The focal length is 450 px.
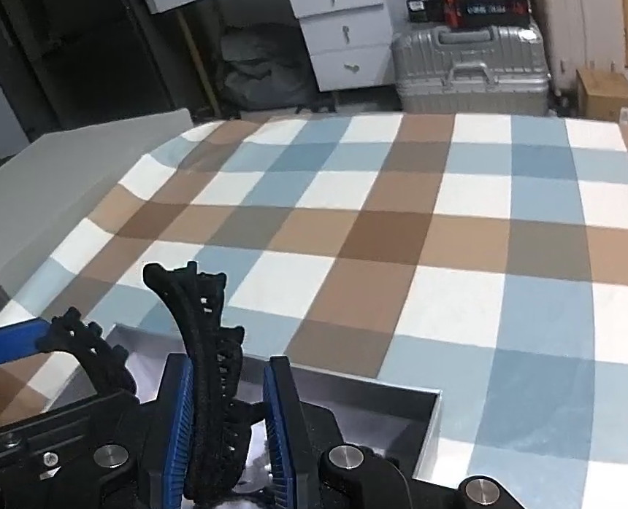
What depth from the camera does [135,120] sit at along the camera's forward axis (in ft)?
2.035

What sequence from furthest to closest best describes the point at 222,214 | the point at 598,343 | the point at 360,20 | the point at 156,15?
the point at 156,15 > the point at 360,20 > the point at 222,214 > the point at 598,343

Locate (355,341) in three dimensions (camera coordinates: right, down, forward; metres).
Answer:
(0.027, 0.053, 0.274)

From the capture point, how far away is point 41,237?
16.01 inches

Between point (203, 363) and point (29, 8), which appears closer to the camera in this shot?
point (203, 363)

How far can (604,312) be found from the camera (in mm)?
239

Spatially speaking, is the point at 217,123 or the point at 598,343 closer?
the point at 598,343

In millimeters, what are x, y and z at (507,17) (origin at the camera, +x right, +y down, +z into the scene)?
(568, -645, 1050)

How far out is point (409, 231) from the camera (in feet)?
1.132

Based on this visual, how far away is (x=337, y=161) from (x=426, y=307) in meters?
0.222

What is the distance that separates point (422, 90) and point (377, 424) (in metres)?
1.233

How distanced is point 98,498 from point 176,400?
0.108ft

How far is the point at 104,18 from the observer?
1.616 meters

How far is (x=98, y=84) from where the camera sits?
1.905 m

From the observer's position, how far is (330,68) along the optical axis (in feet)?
5.164

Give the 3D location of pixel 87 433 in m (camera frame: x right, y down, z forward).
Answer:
(-0.069, 0.057, 0.120)

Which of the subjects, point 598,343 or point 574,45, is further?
point 574,45

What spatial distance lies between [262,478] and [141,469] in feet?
0.496

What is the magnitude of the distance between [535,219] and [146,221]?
1.236 ft

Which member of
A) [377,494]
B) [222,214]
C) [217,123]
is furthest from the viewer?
[217,123]

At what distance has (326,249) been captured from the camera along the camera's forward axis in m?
0.351

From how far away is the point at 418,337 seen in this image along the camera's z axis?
264 mm

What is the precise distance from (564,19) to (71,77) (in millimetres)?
2192
